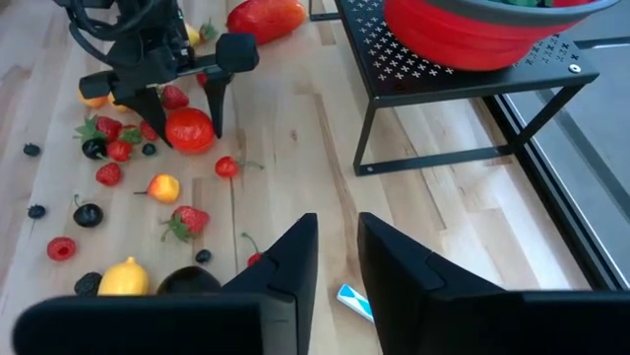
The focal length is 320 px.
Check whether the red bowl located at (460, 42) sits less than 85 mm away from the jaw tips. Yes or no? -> no
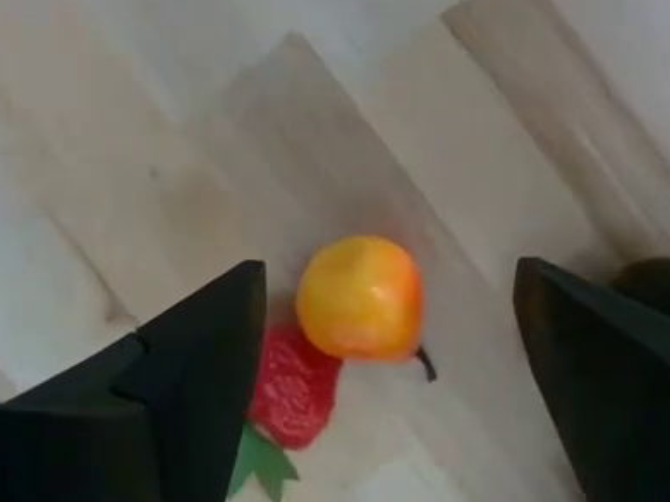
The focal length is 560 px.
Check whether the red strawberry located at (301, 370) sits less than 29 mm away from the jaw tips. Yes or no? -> no
